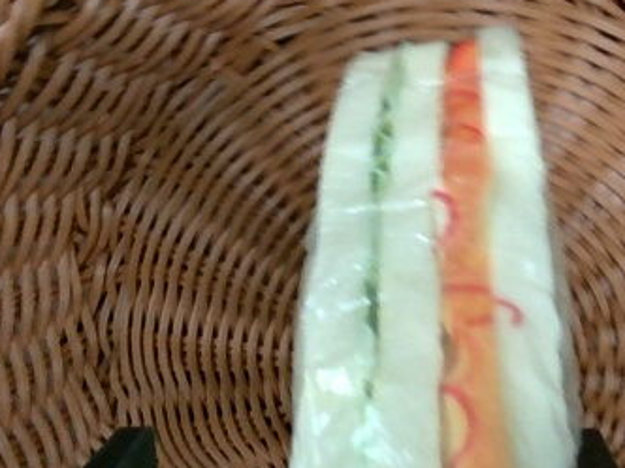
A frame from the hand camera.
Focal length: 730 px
gripper-frame up/down to the sandwich at (435, 391) (m): up by 0.025
wrist-cam fingertip alignment to the basket at (95, 220) (m): left by 0.084 and up by 0.040
the basket at (95, 220) ahead of fingertips along the gripper's pointing direction (m): 0.061
the sandwich at (435, 391) left-right relation to gripper: right
